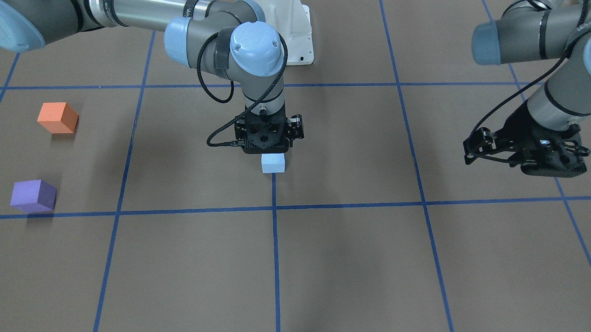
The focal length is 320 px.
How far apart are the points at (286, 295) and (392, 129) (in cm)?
55.8
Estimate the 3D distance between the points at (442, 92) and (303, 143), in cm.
48.9
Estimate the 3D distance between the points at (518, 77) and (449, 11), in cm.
34.5
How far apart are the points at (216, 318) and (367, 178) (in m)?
0.514
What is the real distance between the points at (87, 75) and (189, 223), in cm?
58.5
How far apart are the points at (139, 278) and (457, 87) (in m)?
1.067
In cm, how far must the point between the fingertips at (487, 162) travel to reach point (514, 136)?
13.1
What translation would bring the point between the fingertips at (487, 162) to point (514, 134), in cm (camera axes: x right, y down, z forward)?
-2.9, -4.3, -12.3
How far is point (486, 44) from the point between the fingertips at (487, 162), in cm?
23.3
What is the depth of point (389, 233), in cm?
82.1
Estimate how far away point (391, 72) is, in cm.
104.4
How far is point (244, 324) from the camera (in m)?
0.722
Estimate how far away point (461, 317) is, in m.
0.748
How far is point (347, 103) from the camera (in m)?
0.981
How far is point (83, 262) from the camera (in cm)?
75.5
